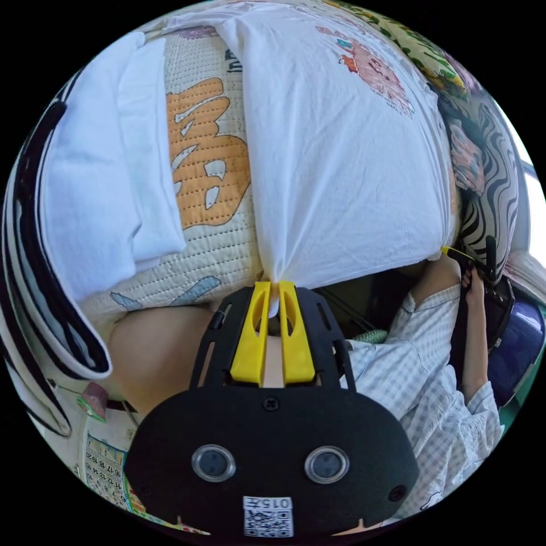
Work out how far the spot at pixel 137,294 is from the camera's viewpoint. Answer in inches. I'd estimate 4.7 in.
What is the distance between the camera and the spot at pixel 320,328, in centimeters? 8.1 cm, roughly.
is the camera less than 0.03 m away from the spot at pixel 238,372 no
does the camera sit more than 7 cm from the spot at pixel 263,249 yes
